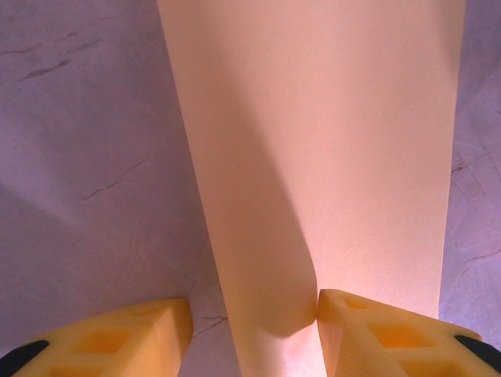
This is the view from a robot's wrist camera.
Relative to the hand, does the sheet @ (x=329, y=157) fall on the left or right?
right
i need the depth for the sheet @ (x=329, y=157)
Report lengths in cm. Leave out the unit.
8.8
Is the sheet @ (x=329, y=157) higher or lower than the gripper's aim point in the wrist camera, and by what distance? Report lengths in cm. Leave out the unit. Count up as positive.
4.2
